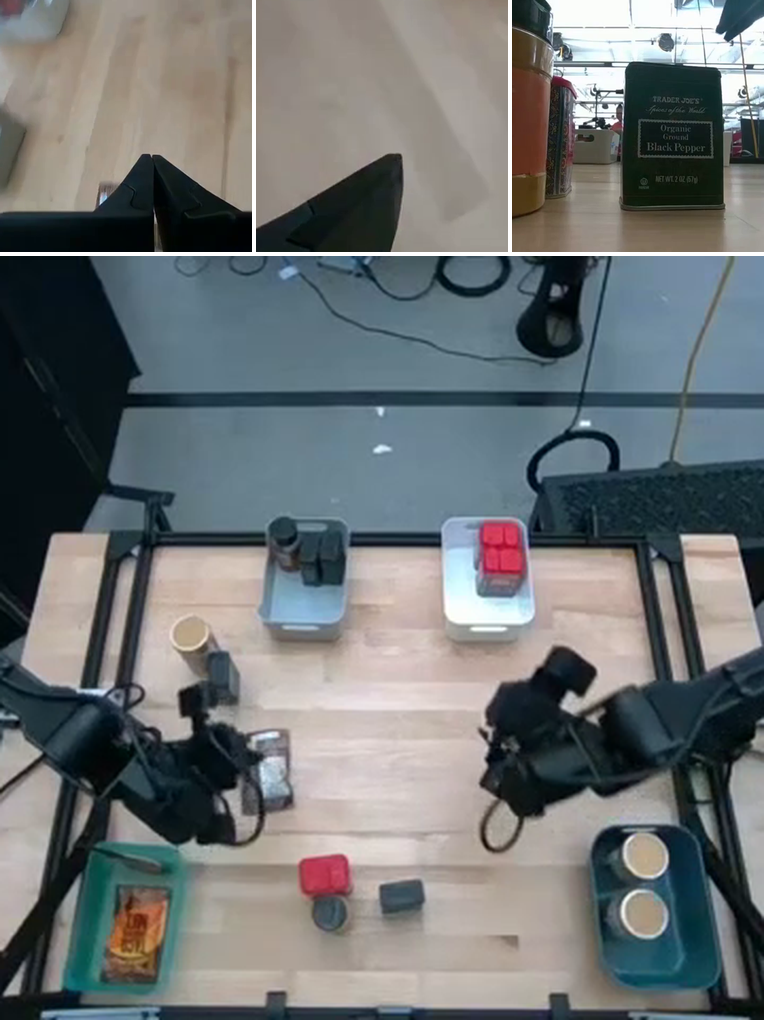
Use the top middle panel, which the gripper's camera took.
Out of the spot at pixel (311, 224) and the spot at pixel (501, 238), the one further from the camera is the spot at pixel (501, 238).
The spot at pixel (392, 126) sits 0.340 metres from the camera.
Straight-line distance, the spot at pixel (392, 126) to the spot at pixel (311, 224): 0.272 metres.
